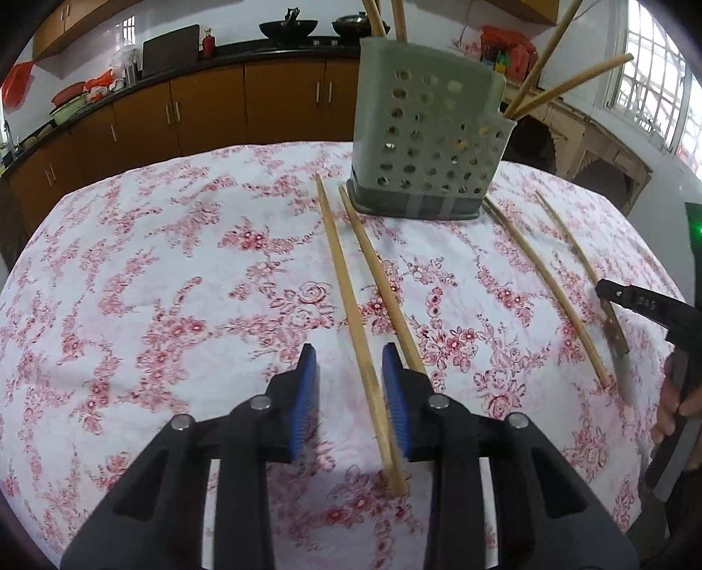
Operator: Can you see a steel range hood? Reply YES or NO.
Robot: NO.
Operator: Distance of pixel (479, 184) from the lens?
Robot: 20.9 centimetres.
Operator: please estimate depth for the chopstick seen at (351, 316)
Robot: 15.5 centimetres.
